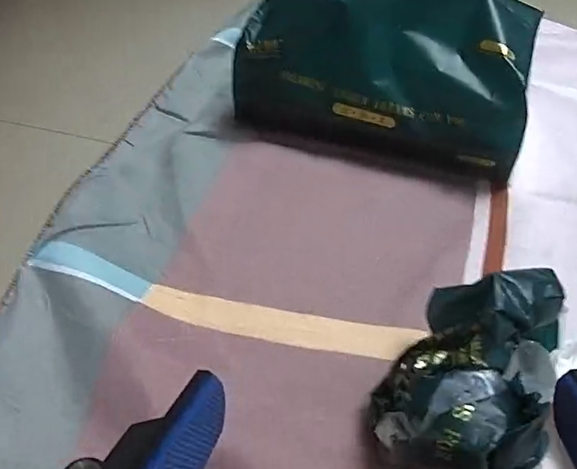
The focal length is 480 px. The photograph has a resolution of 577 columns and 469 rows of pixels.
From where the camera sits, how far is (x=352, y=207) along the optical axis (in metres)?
0.224

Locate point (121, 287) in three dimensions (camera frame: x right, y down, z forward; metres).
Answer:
(-0.074, 0.022, 0.202)

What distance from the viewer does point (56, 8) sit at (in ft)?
5.855

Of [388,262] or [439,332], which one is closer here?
[439,332]

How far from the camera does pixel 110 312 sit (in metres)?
0.194

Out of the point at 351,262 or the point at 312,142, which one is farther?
the point at 312,142

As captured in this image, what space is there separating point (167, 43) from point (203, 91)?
128.0cm

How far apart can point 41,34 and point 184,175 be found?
6.091ft

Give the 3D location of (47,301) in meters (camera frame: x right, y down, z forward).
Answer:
(-0.110, 0.028, 0.195)

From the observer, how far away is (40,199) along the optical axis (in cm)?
105.5

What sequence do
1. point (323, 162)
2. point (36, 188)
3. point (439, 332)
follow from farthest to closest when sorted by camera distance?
1. point (36, 188)
2. point (323, 162)
3. point (439, 332)

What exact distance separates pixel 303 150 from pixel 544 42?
0.225 metres

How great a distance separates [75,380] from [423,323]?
0.472ft

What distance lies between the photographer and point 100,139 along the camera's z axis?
1.154 metres

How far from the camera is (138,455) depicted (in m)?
0.082

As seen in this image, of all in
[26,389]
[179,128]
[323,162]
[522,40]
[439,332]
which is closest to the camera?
[439,332]

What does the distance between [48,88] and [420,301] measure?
4.985ft

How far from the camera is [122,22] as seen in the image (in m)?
1.556

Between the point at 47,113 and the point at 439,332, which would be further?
the point at 47,113

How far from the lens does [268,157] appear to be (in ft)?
0.815

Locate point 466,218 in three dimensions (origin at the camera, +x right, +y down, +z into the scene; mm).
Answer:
(84, -8, 215)

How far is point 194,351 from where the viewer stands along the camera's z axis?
18.4 centimetres

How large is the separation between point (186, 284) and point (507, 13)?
0.198 meters
